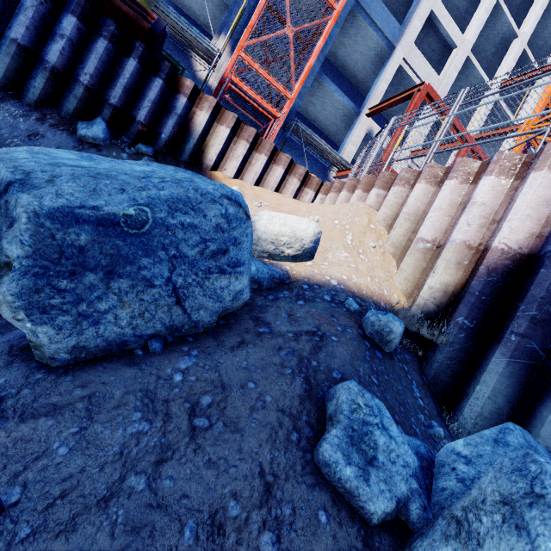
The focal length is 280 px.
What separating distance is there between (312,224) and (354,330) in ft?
4.66

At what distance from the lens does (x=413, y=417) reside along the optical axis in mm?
1963

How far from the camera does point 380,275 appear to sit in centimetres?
372

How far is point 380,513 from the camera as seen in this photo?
1100 mm

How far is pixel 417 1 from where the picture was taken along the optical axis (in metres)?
15.6

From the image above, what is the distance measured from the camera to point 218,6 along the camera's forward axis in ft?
44.3

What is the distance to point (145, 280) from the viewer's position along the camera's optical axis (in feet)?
4.86

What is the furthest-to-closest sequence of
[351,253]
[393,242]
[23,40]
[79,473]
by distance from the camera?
1. [23,40]
2. [393,242]
3. [351,253]
4. [79,473]

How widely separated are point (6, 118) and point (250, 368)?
586 centimetres

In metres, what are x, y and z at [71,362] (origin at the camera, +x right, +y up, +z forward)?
(-1.01, -0.43, 1.37)

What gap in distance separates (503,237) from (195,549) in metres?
3.60

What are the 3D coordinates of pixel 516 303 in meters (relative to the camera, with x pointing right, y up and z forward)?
(2.30, -0.27, 2.63)

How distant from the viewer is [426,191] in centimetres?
418

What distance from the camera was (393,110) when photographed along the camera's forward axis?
65.3 feet

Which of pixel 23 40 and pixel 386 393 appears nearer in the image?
pixel 386 393

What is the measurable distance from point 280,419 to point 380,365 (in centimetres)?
113

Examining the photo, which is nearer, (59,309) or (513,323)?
(59,309)

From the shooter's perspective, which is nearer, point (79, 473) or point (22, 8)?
point (79, 473)

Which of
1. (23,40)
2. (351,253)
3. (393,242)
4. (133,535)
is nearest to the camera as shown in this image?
(133,535)

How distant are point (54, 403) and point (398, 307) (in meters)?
3.39

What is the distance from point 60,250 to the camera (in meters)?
1.21

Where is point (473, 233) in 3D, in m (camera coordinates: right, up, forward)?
(2.37, 0.50, 3.29)

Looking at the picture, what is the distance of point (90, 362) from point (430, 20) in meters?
24.9
